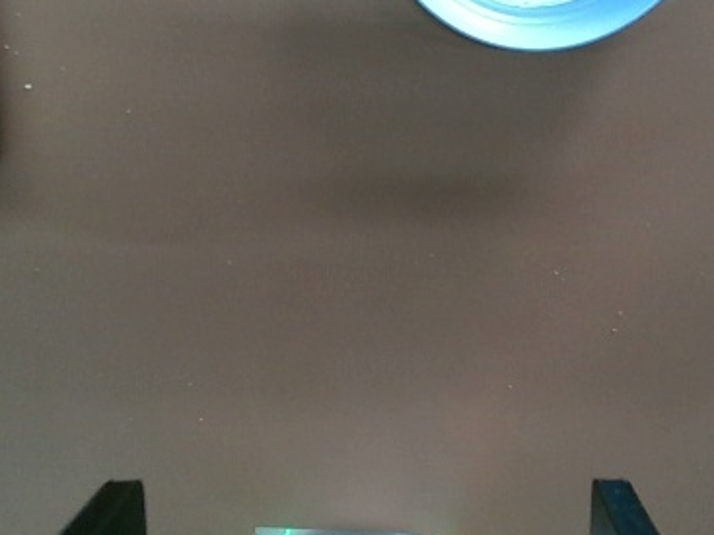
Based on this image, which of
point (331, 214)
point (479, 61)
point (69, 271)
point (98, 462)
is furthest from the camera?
point (98, 462)

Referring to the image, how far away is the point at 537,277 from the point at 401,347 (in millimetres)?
118

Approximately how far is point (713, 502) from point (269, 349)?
1.313ft

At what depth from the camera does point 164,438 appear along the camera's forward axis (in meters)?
0.65

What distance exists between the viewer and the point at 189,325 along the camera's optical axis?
58.9cm

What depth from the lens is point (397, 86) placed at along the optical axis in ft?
1.58

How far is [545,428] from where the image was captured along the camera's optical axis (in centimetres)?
61.3

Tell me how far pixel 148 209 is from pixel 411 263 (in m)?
0.19

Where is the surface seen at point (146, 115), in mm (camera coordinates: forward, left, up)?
(506, 139, 101)

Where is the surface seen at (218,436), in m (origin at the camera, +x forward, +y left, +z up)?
(0.644, 0.112, -0.138)

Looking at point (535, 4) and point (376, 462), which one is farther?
point (376, 462)

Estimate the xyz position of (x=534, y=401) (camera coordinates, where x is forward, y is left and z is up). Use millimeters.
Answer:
(600, -142, -106)

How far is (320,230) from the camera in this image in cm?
53.9

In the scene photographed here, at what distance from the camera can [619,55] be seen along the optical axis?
45.8cm

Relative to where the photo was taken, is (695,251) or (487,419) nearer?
(695,251)

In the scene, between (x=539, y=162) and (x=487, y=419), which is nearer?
(x=539, y=162)

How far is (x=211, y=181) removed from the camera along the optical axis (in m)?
0.53

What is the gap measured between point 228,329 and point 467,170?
0.22m

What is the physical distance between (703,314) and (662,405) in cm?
8.9

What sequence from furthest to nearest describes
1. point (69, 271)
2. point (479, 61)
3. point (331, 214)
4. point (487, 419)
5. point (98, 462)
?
point (98, 462)
point (487, 419)
point (69, 271)
point (331, 214)
point (479, 61)

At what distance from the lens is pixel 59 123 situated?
1.690ft

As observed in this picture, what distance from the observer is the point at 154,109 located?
1.655 ft

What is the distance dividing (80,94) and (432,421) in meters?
0.36
